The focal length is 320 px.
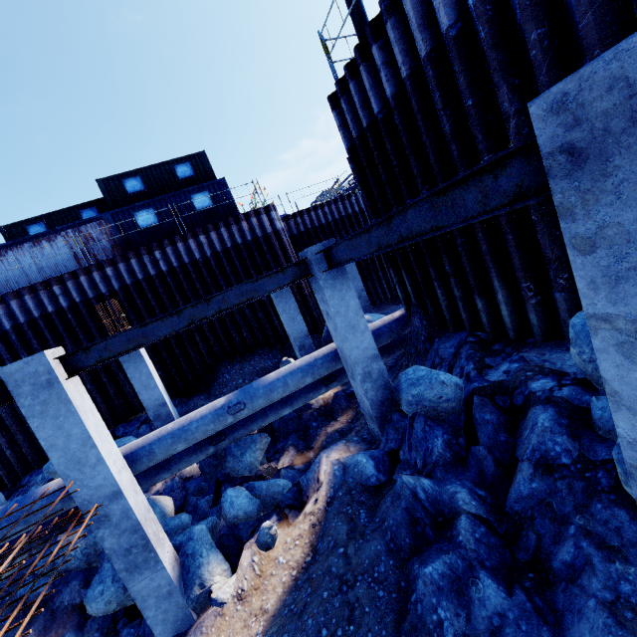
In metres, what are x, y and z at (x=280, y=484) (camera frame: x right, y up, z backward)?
(-0.83, -3.59, -6.90)

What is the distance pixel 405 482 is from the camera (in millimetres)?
4238

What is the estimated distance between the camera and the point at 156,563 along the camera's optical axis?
5.28 meters

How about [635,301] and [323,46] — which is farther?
[323,46]

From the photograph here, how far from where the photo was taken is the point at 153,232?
15984 mm

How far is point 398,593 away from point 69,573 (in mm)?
7552

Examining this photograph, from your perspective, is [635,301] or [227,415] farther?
[227,415]

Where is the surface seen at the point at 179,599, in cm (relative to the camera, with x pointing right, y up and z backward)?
(-236, -477, -541)

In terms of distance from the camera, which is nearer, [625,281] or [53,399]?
[625,281]

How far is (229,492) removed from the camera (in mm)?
6980

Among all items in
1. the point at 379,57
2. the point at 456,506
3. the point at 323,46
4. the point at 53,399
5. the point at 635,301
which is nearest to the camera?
the point at 635,301

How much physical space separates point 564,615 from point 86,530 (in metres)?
8.78

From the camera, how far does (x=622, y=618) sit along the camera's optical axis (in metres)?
2.37

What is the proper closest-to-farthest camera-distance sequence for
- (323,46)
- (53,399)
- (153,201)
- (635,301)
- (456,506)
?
(635,301) → (456,506) → (53,399) → (323,46) → (153,201)

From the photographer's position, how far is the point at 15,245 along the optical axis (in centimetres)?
1428

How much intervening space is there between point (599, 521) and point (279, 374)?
621cm

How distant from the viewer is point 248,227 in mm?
15086

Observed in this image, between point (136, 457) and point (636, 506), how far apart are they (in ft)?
26.3

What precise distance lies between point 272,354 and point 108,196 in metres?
12.8

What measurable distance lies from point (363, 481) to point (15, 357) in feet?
47.7

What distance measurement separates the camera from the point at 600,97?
4.77 ft

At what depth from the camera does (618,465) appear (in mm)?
2621

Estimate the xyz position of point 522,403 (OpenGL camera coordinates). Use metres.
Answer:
(2.72, -1.14, -4.26)
